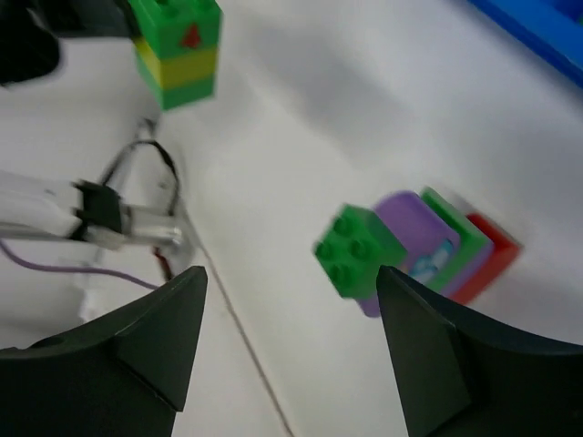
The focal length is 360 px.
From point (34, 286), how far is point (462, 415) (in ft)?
3.993

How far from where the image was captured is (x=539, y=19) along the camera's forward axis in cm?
20.0

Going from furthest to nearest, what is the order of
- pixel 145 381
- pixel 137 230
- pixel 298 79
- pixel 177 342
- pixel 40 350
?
pixel 137 230, pixel 298 79, pixel 177 342, pixel 145 381, pixel 40 350

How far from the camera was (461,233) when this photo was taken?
0.186 m

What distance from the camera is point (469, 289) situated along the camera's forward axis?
22.7cm

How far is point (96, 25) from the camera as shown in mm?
187

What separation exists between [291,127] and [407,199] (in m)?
0.265

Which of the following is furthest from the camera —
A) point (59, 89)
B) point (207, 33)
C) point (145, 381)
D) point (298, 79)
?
point (59, 89)

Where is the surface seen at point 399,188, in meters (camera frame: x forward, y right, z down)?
(0.299, 0.084, -0.028)

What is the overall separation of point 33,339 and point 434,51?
1.384 metres

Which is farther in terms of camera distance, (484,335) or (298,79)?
(298,79)

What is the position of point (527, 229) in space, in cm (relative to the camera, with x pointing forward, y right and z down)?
(22.6, 14.6, 0.4)

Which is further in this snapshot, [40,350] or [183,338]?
[183,338]

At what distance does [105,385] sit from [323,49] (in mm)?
390

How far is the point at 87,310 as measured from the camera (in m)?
0.992

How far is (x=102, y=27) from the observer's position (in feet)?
0.601

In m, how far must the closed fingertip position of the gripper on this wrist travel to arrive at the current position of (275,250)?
0.266

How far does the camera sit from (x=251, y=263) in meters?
0.446

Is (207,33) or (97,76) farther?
(97,76)

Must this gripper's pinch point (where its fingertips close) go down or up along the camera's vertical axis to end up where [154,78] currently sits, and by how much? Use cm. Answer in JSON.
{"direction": "up", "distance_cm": 9.4}

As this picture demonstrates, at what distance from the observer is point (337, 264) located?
16.5 centimetres

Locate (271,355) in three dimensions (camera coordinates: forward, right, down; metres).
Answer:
(0.403, -0.031, 0.149)

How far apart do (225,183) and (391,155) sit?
27.6cm

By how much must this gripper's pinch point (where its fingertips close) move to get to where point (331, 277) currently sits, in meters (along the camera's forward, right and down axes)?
(0.019, 0.018, 0.004)

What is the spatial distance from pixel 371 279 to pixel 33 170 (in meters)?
0.888

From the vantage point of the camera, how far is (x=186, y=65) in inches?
6.78

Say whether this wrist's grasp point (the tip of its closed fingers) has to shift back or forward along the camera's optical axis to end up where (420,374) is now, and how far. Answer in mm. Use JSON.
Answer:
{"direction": "back", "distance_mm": 48}
